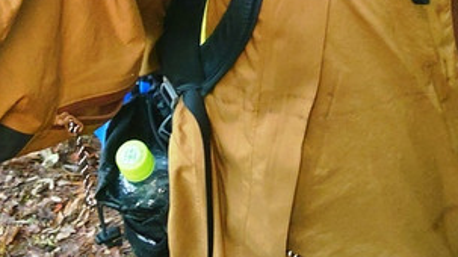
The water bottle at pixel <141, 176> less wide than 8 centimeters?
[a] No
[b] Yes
[b] Yes

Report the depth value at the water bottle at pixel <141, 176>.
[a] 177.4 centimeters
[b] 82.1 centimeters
[b] 82.1 centimeters

